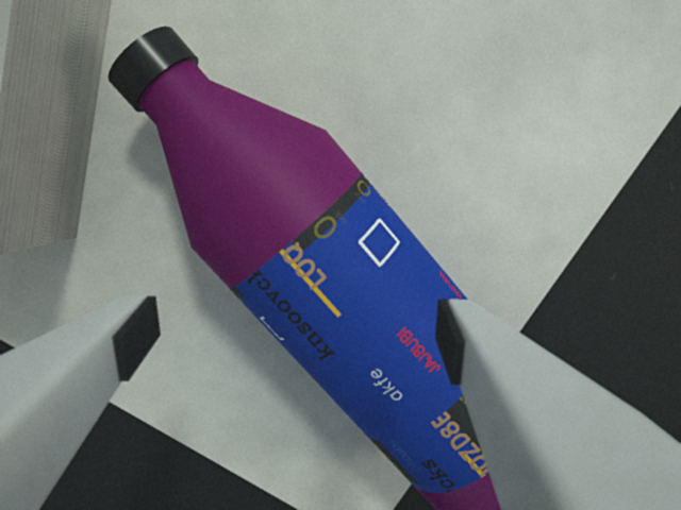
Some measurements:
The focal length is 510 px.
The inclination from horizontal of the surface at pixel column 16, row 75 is 90°.
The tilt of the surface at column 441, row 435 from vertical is 77°.
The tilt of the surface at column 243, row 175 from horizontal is 27°.
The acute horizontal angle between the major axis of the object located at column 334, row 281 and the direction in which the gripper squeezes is 49°.
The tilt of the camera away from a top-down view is 9°.
